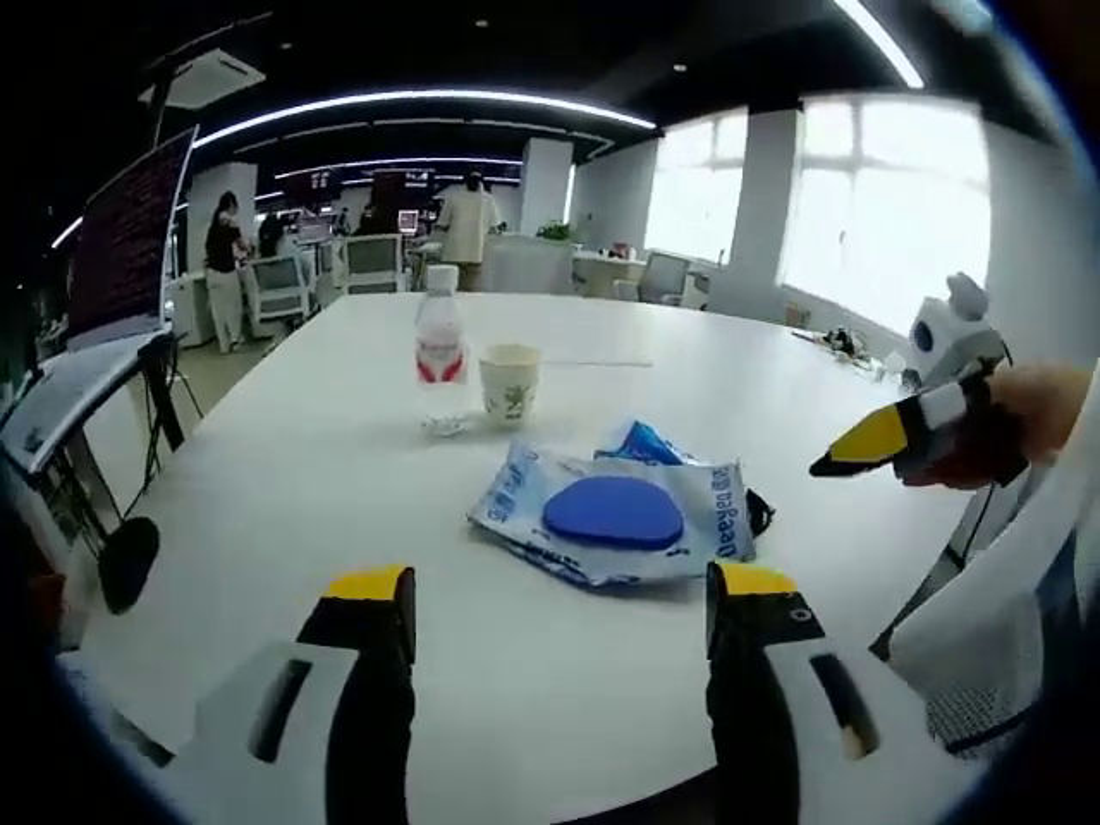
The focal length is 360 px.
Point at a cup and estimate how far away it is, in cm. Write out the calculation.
Pixel: (502, 404)
Endpoints: (510, 344), (510, 425)
Size in pixels = 425 - 344 = 81 px
Actual size ≈ 9.6 cm
Depth = focal length * actual size / size in pixels = 360 * 9.6 / 81 = 42.7 cm
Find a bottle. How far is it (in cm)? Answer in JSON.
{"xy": [440, 342], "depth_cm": 33.2}
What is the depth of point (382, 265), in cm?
226.4
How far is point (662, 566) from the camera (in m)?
0.233
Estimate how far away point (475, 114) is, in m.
3.884
